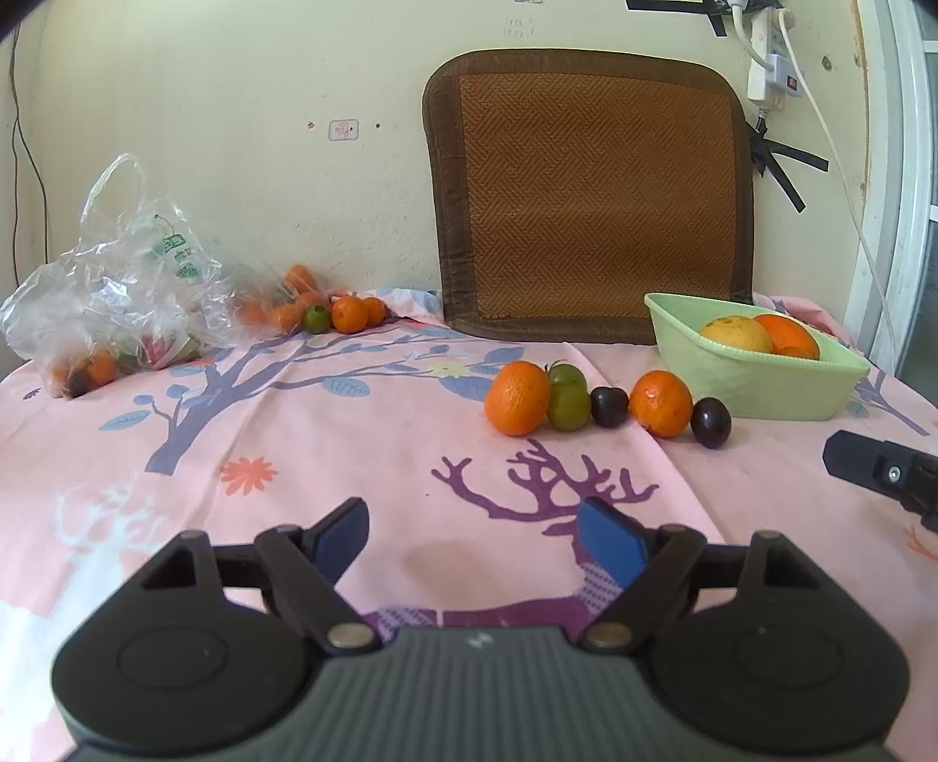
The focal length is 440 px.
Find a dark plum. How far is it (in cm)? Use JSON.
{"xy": [608, 406], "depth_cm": 25.2}
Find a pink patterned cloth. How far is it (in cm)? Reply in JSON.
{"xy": [352, 458], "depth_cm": 22.4}
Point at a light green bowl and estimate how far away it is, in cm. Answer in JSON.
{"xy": [757, 381], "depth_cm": 25.2}
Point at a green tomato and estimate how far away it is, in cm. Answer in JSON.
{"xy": [317, 318], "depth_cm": 41.1}
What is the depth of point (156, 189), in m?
0.394
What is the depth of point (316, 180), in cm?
42.3
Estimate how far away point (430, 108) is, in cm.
38.4
